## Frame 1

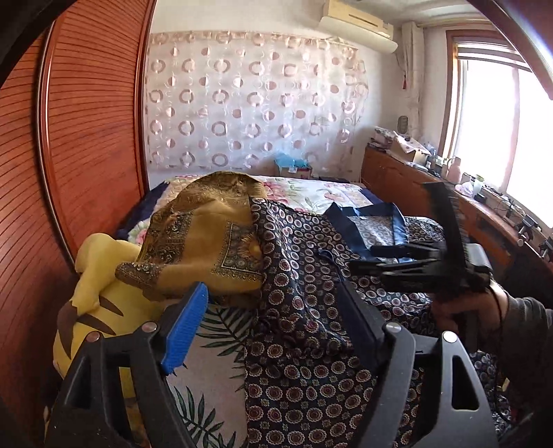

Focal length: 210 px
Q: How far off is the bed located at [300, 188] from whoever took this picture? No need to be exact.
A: 1345 millimeters
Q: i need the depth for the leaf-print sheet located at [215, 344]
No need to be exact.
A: 192 millimeters
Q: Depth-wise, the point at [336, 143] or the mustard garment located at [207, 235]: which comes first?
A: The mustard garment located at [207, 235]
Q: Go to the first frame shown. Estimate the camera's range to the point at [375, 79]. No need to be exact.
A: 1631 millimeters
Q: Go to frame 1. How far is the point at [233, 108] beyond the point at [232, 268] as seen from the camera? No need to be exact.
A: 1473 millimeters
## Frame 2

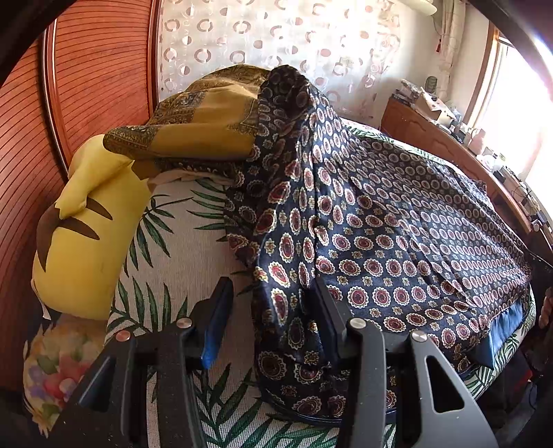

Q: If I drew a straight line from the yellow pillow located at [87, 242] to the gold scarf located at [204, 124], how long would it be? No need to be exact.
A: 234 millimeters
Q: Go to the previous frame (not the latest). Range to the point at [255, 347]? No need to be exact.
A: 183 millimeters
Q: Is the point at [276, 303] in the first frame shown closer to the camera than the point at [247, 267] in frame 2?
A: No
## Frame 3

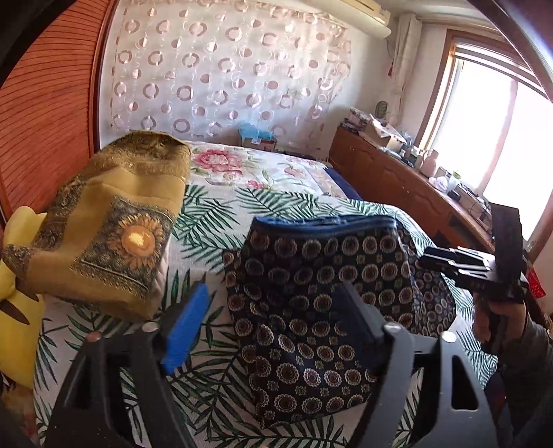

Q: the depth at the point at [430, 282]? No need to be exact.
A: 222 millimeters
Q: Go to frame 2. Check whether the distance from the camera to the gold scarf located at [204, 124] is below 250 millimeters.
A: Yes
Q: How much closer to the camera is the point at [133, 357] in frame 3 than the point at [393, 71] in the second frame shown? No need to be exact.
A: 1335 millimeters
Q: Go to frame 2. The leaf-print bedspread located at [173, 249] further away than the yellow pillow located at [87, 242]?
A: No
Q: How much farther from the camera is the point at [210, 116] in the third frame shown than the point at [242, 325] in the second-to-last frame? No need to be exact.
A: 1538 millimeters
